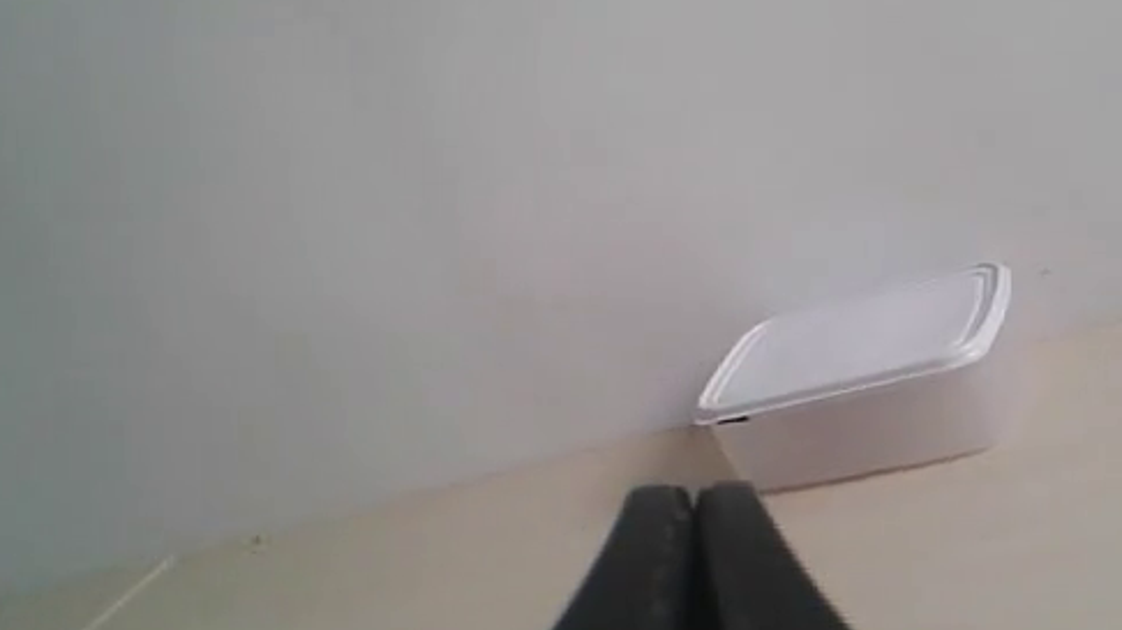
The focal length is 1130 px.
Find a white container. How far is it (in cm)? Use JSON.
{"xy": [894, 377], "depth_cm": 62.4}
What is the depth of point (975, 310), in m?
0.655
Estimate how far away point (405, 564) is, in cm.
84.9
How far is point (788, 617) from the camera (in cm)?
8.8
